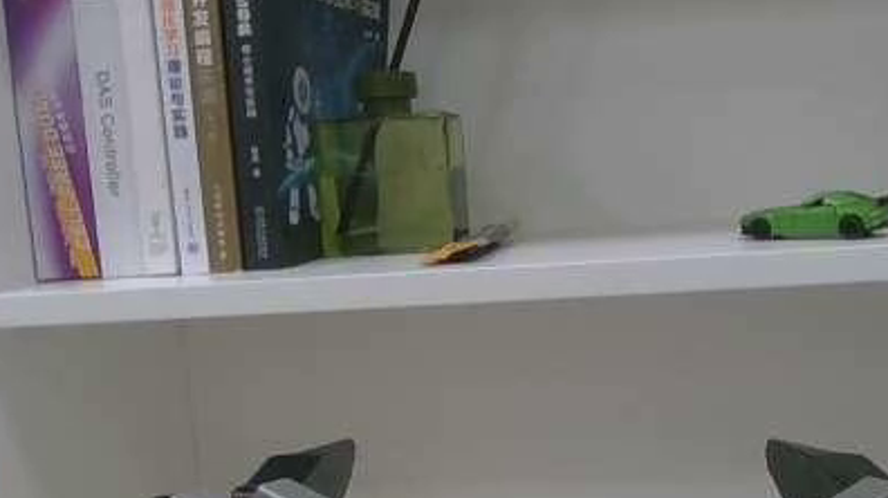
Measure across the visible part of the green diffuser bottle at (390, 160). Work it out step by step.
Real span: about 9.3 cm
Opposite edges: (319, 166), (462, 156)
Span in pixels = sqrt((462 - 319)^2 + (166 - 156)^2) = 143 px
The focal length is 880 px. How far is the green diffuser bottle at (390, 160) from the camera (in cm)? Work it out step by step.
Distance = focal length * real span / span in pixels = 880 * 9.3 / 143 = 57.2 cm
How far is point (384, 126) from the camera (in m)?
0.563
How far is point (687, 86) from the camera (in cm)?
66.4
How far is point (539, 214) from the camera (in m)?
0.685
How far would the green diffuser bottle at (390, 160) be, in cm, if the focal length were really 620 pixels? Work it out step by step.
Distance = focal length * real span / span in pixels = 620 * 9.3 / 143 = 40.3 cm
